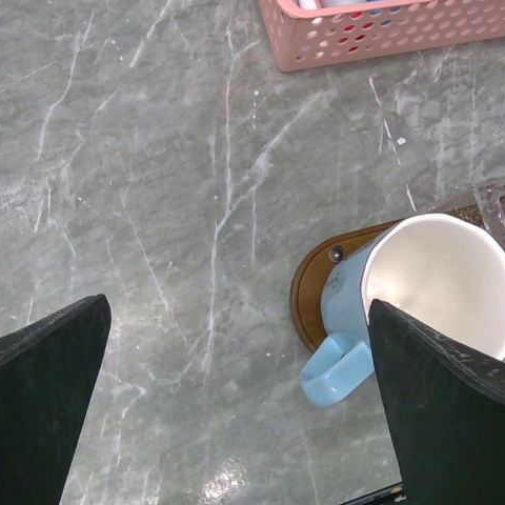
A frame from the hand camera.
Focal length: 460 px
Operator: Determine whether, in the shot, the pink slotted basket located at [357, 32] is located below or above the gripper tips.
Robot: above
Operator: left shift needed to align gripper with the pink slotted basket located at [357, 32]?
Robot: no
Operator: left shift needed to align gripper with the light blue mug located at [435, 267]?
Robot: no
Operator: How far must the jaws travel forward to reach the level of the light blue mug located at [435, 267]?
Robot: around 0.069 m
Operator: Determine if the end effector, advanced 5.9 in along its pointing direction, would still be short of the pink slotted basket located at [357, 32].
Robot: yes
